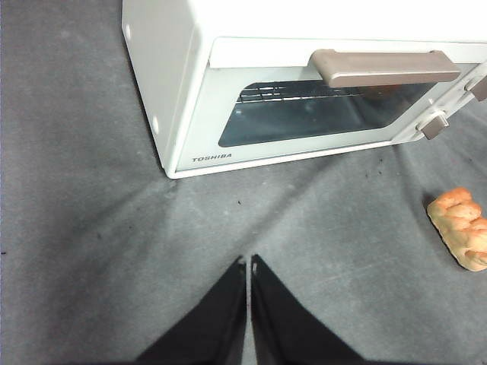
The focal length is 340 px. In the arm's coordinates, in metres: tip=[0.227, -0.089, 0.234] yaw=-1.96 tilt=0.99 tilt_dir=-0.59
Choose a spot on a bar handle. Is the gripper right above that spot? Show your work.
Bar handle: pixel (384, 68)
Where the gripper would land: (179, 356)
Gap right in the picture ≈ 0.104 m
Gap up in the picture ≈ 0.161 m
Picture right, in the arm's axes = (cos(yaw), sin(yaw)) = (cos(-1.96), sin(-1.96)) = (-0.379, -0.925)
Picture up, in the arm's axes = (-sin(yaw), cos(yaw)) = (0.925, -0.379)
Move = gap right × picture right + gap up × picture up = 0.104 × (-0.379, -0.925) + 0.161 × (0.925, -0.379) = (0.110, -0.157) m
Goal = tip + move = (0.227, -0.089) + (0.110, -0.157) = (0.337, -0.246) m
Distance to move = √(0.110² + (-0.157)²) = 0.192 m
Lined up (within 0.02 m)? 0.192 ≥ 0.02, so no
